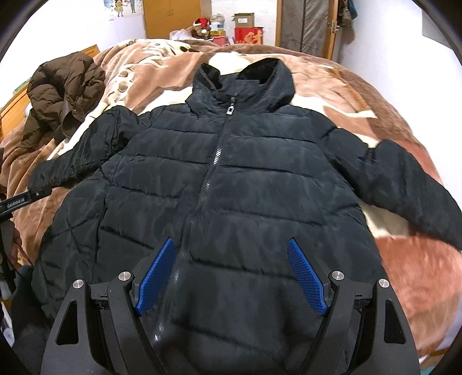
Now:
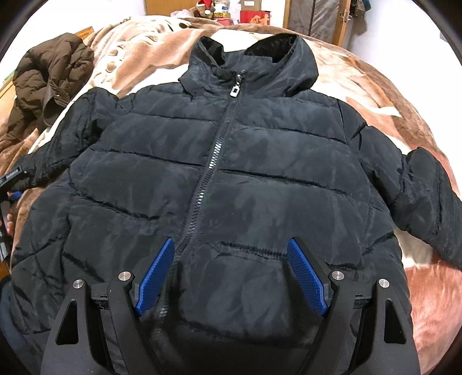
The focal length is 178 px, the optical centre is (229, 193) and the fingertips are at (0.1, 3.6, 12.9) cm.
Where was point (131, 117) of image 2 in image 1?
[152, 130]
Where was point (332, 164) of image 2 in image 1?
[301, 157]
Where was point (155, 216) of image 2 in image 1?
[176, 196]
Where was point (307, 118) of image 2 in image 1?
[284, 127]
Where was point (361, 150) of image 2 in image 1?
[327, 146]
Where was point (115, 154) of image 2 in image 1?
[142, 157]
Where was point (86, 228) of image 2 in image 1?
[122, 205]
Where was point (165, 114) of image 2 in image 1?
[179, 129]
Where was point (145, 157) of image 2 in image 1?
[166, 159]
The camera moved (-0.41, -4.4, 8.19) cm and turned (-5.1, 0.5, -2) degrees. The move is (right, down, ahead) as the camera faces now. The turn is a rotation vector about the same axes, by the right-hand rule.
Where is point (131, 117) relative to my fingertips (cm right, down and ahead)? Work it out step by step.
Same point in image 1: (152, 130)
Lens distortion: too large to triangulate
Depth by eye ≈ 23.4 cm
Right of the camera ≈ -15.7 cm
Down from the camera ≈ -12.2 cm
Offset = (right, down, depth) - fingertips = (-15.7, -12.2, 23.4) - (0.1, 3.6, 12.9) = (-15.8, -15.8, 10.5) cm
If I closed now, would that point be between the fingertips? no
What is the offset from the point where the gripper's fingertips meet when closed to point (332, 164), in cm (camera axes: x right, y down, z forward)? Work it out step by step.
Same point in image 1: (301, 157)
Lens distortion: too large to triangulate
Depth by eye ≈ 18.4 cm
Right of the camera ≈ 12.3 cm
Down from the camera ≈ -3.5 cm
Offset = (right, down, depth) - fingertips = (12.3, -3.5, 18.4) - (0.1, 3.6, 12.9) = (12.2, -7.1, 5.5) cm
If I closed now, would that point be between the fingertips? no
